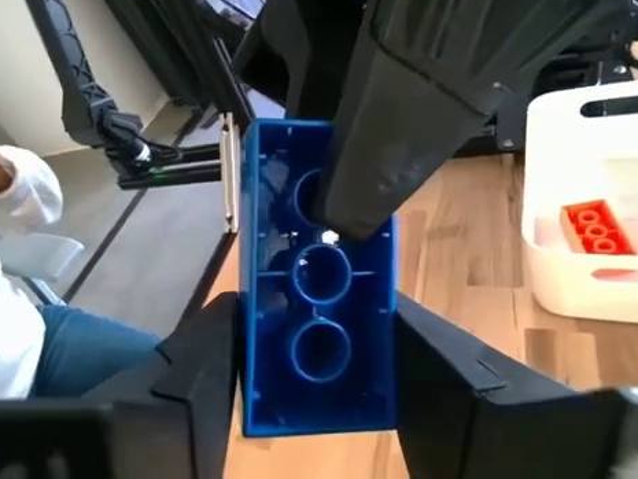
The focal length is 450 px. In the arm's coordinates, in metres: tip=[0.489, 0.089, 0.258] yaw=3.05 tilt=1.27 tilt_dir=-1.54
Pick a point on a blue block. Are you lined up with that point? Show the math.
Blue block: at (319, 298)
Where the gripper would land if it went straight down: (308, 307)
Offset right in the image: about 0.005 m
Offset up in the image: about -0.010 m (measured in the arm's xy plane; from this camera angle, the point appears above the landing spot)
Image right, in the arm's axes = (cos(yaw), sin(yaw)) = (cos(3.05), sin(3.05)) = (-0.996, 0.091)
Image up, in the arm's axes = (-sin(yaw), cos(yaw)) = (-0.091, -0.996)
Move = offset right * image right + offset up * image up = 0.005 * (-0.996, 0.091) + (-0.010) * (-0.091, -0.996) = (-0.004, 0.010) m
New position = tip + move = (0.489, 0.089) + (-0.004, 0.010) = (0.485, 0.099) m
Length of the move = sqrt((-0.004)^2 + 0.010^2) = 0.011 m
Lined up (within 0.02 m)? 0.011 < 0.02, so yes
